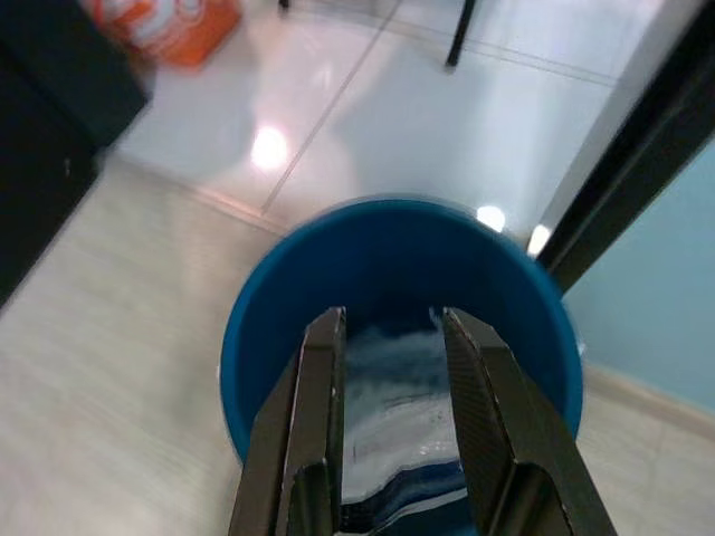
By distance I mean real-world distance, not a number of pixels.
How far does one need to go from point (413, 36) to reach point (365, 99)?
0.186m

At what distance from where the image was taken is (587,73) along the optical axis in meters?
0.837

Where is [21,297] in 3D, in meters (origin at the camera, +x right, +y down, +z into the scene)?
(-0.579, 0.057, 0.784)

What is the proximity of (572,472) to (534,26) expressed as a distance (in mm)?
1021

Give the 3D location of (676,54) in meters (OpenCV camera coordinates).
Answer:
(0.163, -0.108, 0.234)

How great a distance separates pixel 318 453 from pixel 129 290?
796 millimetres

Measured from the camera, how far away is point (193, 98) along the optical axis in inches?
36.05

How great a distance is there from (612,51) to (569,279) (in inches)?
25.69

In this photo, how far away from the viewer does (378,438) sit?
1.423 feet

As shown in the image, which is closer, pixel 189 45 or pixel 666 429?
pixel 666 429

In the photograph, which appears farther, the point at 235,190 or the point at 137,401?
the point at 235,190

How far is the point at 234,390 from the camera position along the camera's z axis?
0.367 metres

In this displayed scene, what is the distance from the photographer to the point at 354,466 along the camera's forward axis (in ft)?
1.357

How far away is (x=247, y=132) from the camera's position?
2.864 ft

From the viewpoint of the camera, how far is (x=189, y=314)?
0.735 meters

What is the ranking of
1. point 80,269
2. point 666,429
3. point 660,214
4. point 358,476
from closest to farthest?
point 660,214
point 358,476
point 666,429
point 80,269

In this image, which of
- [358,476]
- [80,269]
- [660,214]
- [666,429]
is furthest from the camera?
[80,269]

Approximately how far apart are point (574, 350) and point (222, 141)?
0.732 metres

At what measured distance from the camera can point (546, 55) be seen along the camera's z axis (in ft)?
2.835

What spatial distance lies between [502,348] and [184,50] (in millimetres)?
991

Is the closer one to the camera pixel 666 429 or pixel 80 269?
pixel 666 429

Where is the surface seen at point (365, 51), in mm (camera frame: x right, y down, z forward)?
(16, -432, 924)

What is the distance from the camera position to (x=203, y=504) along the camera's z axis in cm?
61.7
